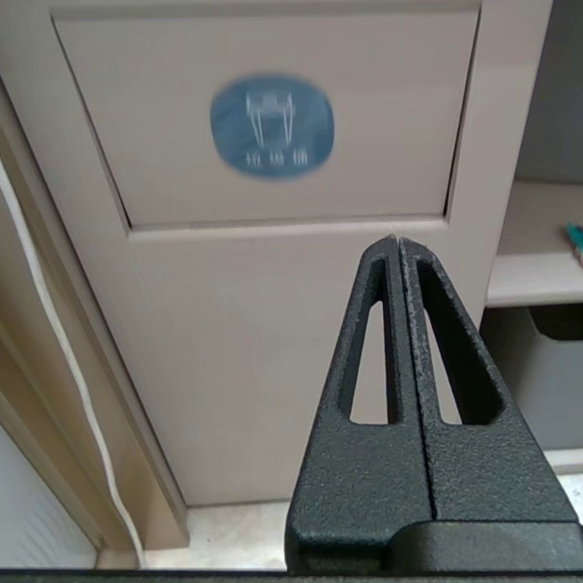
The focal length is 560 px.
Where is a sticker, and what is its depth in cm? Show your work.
Location: (270, 109)
Edge pixels: (211, 127), (333, 127)
Apparent size = 333 − 211 = 122 px
Real size ≈ 9.8 cm
Distance from the camera = focal length × real size / apparent size = 560 × 9.8 / 122 = 45.0 cm
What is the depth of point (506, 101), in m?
0.452
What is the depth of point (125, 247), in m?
0.523
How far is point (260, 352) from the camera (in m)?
0.641
